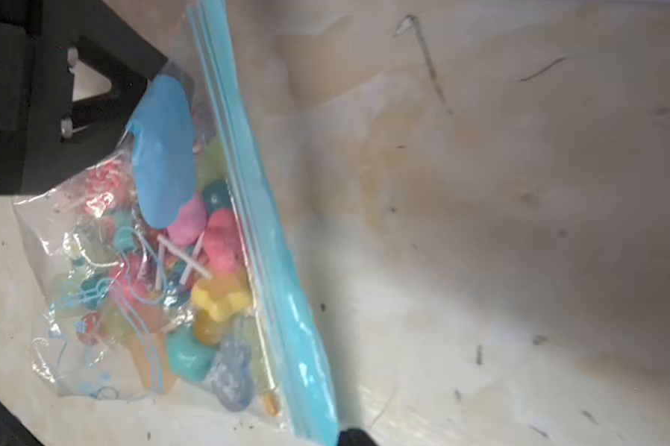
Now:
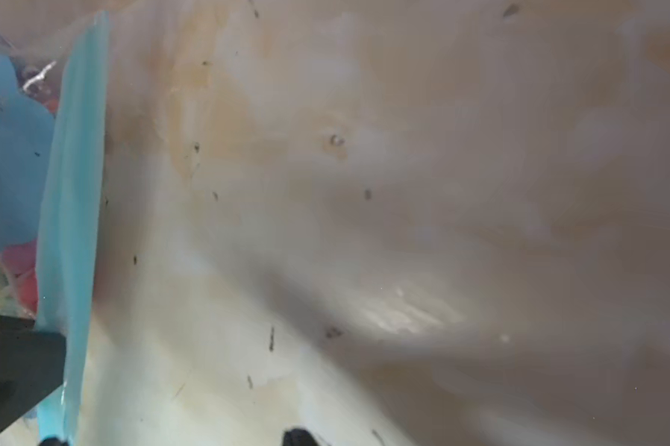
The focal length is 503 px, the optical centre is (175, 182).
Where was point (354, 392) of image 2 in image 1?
[562, 384]
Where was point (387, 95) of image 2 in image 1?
[572, 164]
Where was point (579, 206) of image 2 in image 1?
out of view
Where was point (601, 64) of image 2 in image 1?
out of view
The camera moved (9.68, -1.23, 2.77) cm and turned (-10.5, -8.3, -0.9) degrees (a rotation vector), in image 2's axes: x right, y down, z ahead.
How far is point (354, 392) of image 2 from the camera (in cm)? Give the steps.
In image 1: (562, 384)
Lens distortion: small, but non-square pixels can throw off triangulation
Depth by eye ~ 11.3 cm
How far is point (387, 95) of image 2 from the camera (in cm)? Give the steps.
In image 1: (572, 164)
Lens distortion: small
Corrected for the turn = (572, 164) rotated by (10.5, 8.3, 0.9) degrees = (720, 68)
Disparity in x = 720 - 387 = 333 px
Pixels from centre = 720 - 175 = 545 px
Depth = (focal length * move right - pixels from centre * move ahead) / disparity = (503 * 9.68 - 545 * 2.77) / 333 = (4869.04 - 1509.65) / 333 = 3359.39 / 333 = 10.1 cm
